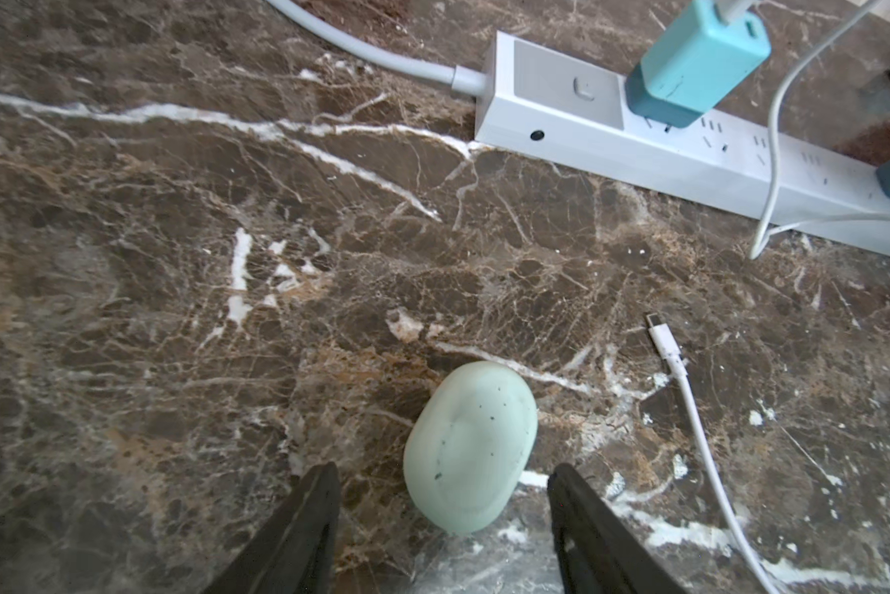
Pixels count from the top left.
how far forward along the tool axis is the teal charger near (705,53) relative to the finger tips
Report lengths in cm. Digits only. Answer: 12.1
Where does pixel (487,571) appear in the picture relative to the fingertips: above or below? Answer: below
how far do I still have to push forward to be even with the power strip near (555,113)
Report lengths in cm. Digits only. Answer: 13.0
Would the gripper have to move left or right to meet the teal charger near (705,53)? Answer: right
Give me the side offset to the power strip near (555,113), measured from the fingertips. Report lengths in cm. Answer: right: 5.9
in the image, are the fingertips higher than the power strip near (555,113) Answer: no
